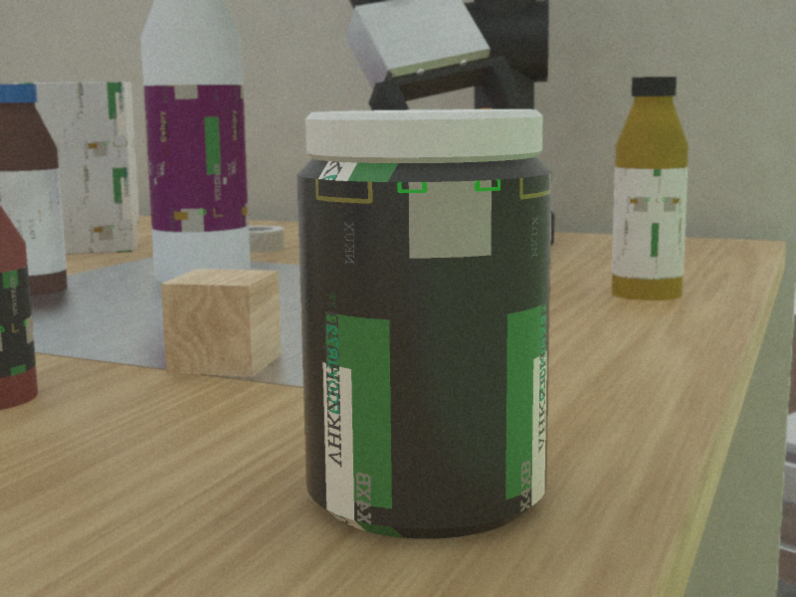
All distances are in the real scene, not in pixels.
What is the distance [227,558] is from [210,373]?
21.8cm

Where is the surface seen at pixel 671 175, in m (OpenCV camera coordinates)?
(0.184, -0.083, 0.693)

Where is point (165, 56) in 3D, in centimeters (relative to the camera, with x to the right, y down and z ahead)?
(-17.2, -17.9, 75.9)

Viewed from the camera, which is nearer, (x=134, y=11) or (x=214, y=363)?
(x=214, y=363)

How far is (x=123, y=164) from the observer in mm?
950

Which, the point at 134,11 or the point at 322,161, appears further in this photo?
the point at 134,11

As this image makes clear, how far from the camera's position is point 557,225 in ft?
3.632

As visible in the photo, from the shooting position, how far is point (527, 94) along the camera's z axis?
0.930 metres

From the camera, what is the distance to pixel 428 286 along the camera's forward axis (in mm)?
307

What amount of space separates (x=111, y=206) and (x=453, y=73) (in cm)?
40.1

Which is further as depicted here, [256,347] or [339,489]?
[256,347]

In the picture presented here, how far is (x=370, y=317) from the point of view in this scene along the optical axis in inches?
12.32

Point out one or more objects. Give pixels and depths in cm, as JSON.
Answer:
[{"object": "cube", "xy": [221, 321], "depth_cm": 51.9}, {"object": "box", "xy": [94, 163], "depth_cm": 94.6}]

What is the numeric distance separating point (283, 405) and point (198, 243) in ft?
1.104

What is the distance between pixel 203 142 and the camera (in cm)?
77.0

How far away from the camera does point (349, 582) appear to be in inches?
11.81

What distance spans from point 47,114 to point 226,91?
0.246 metres

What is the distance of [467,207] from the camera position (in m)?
0.304
